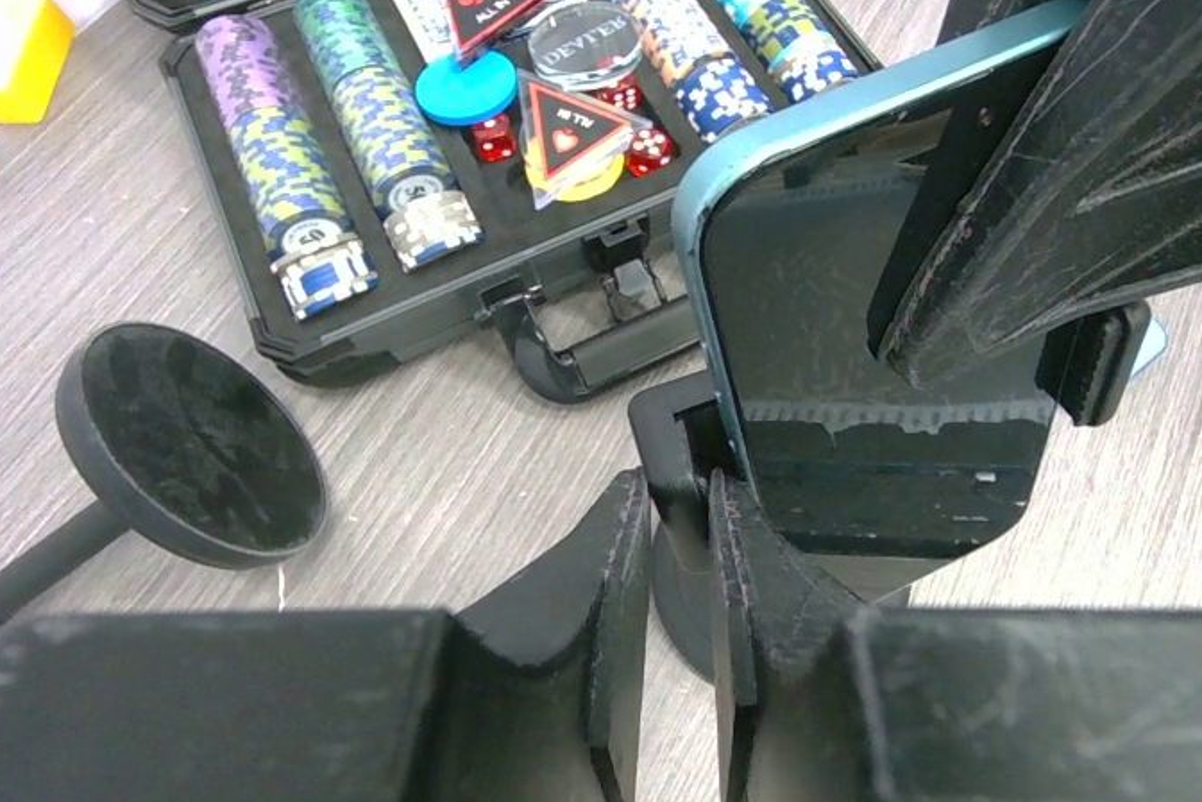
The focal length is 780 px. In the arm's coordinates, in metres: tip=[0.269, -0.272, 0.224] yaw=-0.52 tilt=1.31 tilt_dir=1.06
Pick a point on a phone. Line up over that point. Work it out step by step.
Phone: at (888, 464)
Going straight down, the gripper lands at: (673, 489)
Error right in the image ≈ 0.042 m
Error up in the image ≈ 0.005 m
Image right, in the arm's axes = (cos(yaw), sin(yaw)) = (cos(-0.52), sin(-0.52)) = (0.868, -0.497)
Image up, in the arm's axes = (-sin(yaw), cos(yaw)) = (0.497, 0.868)
Move = error right * image right + error up * image up = 0.042 * (0.868, -0.497) + 0.005 * (0.497, 0.868) = (0.039, -0.017) m
New position = tip + move = (0.269, -0.272) + (0.039, -0.017) = (0.308, -0.289) m
Length of the move = sqrt(0.039^2 + (-0.017)^2) = 0.043 m
Already lined up (within 0.02 m)? 0.043 >= 0.02, so no
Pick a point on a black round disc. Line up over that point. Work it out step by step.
Black round disc: at (186, 446)
Going straight down, the gripper lands at: (673, 489)
Error right in the image ≈ -0.191 m
Error up in the image ≈ 0.060 m
Image right, in the arm's axes = (cos(yaw), sin(yaw)) = (cos(-0.52), sin(-0.52)) = (0.868, -0.497)
Image up, in the arm's axes = (-sin(yaw), cos(yaw)) = (0.497, 0.868)
Move = error right * image right + error up * image up = -0.191 * (0.868, -0.497) + 0.060 * (0.497, 0.868) = (-0.136, 0.147) m
New position = tip + move = (0.269, -0.272) + (-0.136, 0.147) = (0.133, -0.125) m
Length of the move = sqrt((-0.136)^2 + 0.147^2) = 0.200 m
Already lined up (within 0.02 m)? 0.200 >= 0.02, so no
